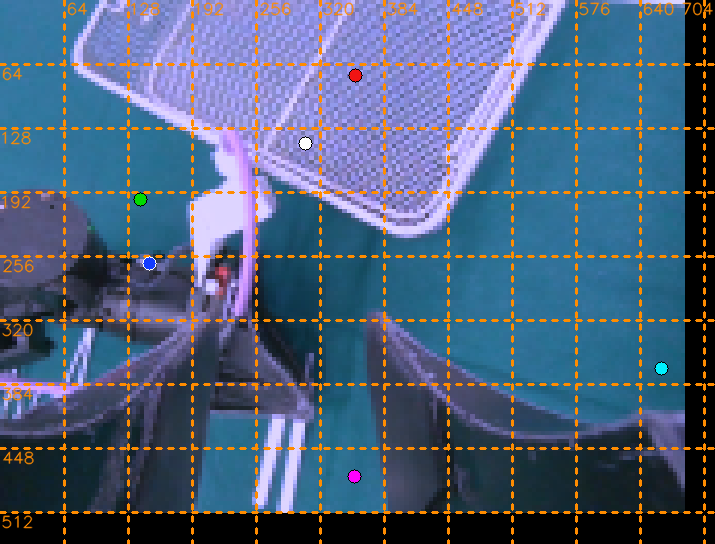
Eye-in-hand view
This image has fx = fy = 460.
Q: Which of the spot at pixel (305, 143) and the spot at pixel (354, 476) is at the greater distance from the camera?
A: The more distant is the spot at pixel (305, 143).
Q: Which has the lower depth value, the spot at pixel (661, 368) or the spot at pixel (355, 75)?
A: It looks like the spot at pixel (661, 368) is nearer.
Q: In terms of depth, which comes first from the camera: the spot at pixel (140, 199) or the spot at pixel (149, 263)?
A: The spot at pixel (149, 263) is the nearer one.
